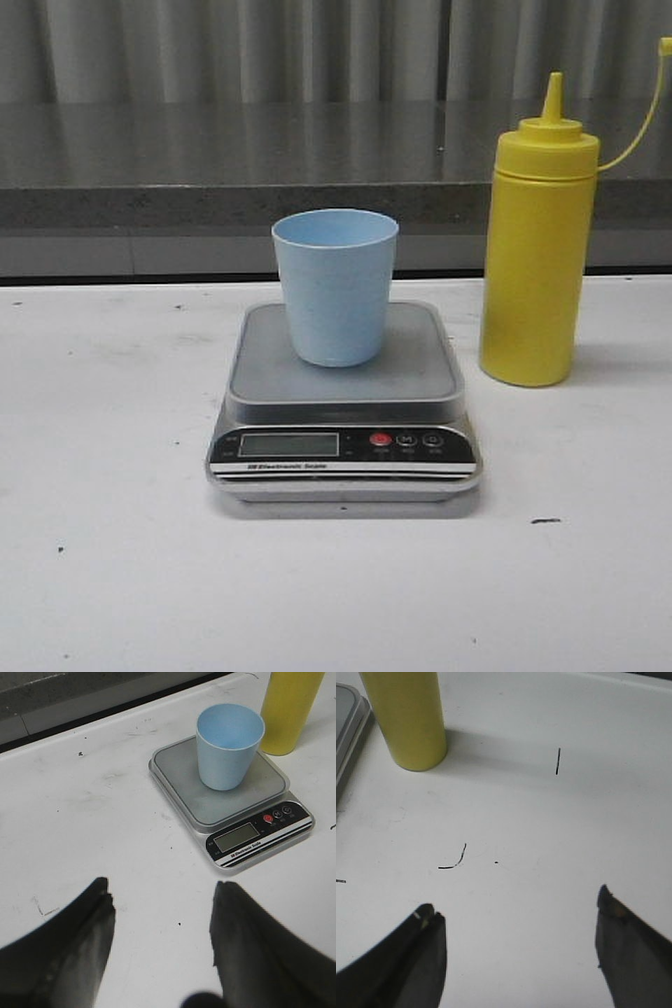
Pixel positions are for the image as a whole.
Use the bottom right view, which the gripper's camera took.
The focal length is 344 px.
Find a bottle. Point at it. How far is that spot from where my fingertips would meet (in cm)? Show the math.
Where the fingertips would meet: pixel (521, 926), depth ≈ 11.7 cm
Bottle: pixel (408, 718), depth ≈ 30.7 cm
Forward = object depth − fingertip depth = 30.7 − 11.7 = 19.0 cm
Right of the fingertips ≈ -9.5 cm
Down from the fingertips ≈ -13.3 cm
Total distance = √(forward² + right² + down²) = √(19.0² + (-9.5)² + (-13.3)²) = 25.1 cm
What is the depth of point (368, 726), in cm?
40.0
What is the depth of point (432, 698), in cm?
30.8
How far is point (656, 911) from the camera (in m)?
0.336
